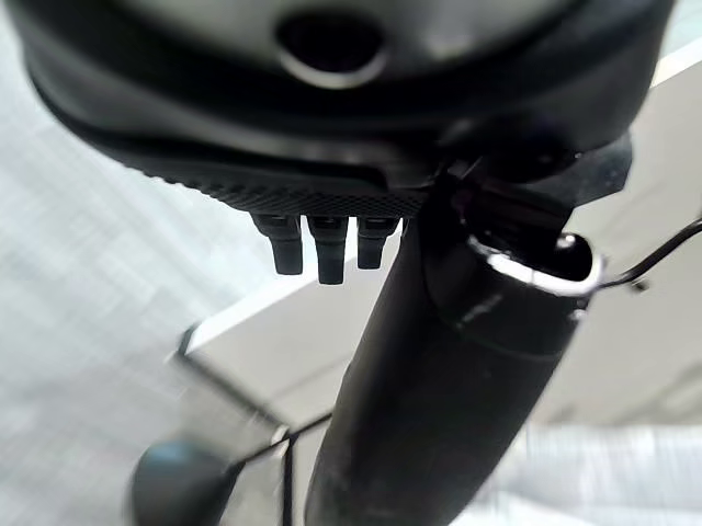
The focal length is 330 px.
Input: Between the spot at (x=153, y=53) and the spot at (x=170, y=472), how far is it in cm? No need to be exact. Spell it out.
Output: Eighty-nine centimetres.
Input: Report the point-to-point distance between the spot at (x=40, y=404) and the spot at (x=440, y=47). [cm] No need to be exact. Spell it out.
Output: Eighty-one centimetres.
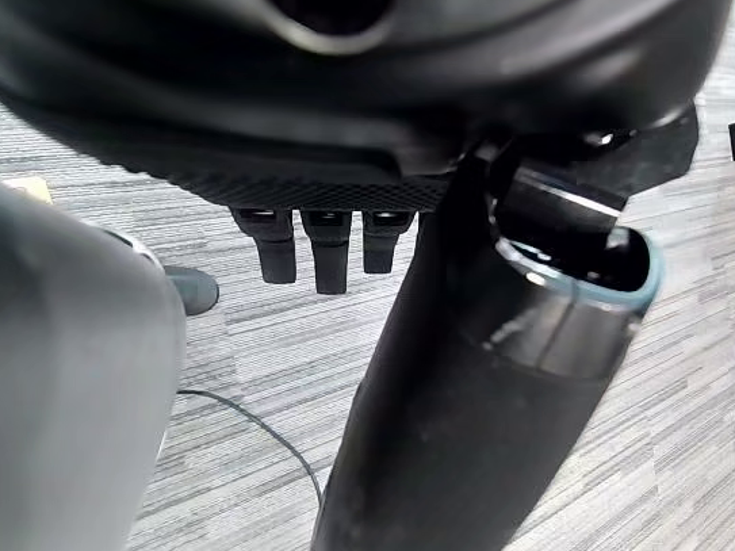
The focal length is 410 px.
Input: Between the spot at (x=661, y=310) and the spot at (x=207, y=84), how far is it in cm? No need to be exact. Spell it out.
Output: One hundred sixteen centimetres.
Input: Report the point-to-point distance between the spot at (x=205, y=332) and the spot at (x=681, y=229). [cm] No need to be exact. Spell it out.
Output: One hundred eight centimetres.
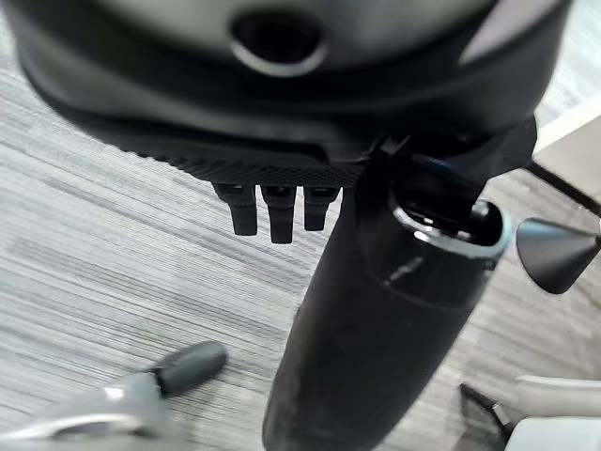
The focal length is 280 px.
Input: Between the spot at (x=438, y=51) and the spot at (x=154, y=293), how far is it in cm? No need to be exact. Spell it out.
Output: Sixty-one centimetres.
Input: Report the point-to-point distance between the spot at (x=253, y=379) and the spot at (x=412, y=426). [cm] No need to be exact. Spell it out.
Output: Thirty-nine centimetres.
